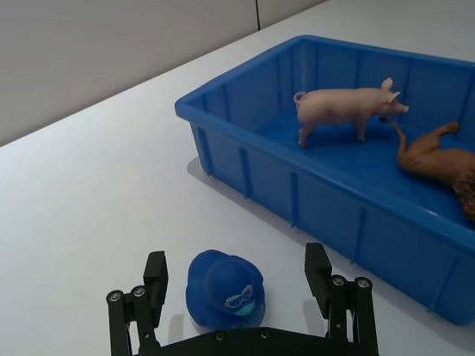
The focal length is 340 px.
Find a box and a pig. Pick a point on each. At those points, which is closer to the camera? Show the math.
Box: at (342, 190), depth ~ 17.4 cm
Pig: at (320, 107), depth ~ 28.1 cm
Depths: 17.4 < 28.1
Closer to the camera: box
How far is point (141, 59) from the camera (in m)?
0.49
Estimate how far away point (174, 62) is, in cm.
52.3
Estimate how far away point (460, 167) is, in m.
0.23
